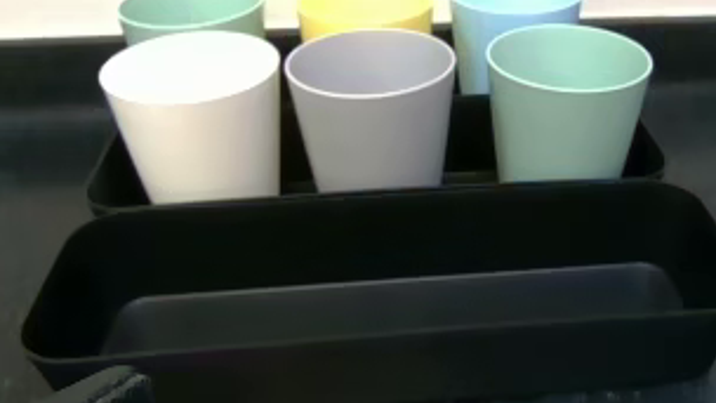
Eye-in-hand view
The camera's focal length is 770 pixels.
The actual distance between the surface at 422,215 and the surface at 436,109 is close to 47 mm.
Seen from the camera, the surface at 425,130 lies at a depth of 337 mm.
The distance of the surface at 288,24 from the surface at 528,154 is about 200 mm.
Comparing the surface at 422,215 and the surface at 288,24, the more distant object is the surface at 288,24.
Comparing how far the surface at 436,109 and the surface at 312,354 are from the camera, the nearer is the surface at 312,354.
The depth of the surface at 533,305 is 328 mm.
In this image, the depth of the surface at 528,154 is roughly 335 mm.
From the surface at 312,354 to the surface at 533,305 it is 109 mm.
